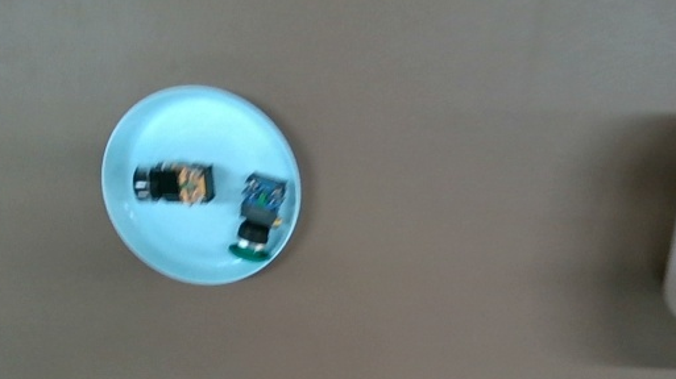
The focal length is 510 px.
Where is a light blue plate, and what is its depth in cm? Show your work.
Location: (190, 123)
Edges: (102, 184), (299, 184)
Span in pixels = 299 - 102 = 197 px
Physical span ~ 18.3 cm
Distance = focal length * physical span / span in pixels = 510 * 18.3 / 197 = 47.4 cm
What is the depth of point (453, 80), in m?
0.45
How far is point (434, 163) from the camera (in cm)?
46.9
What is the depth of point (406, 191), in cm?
47.9
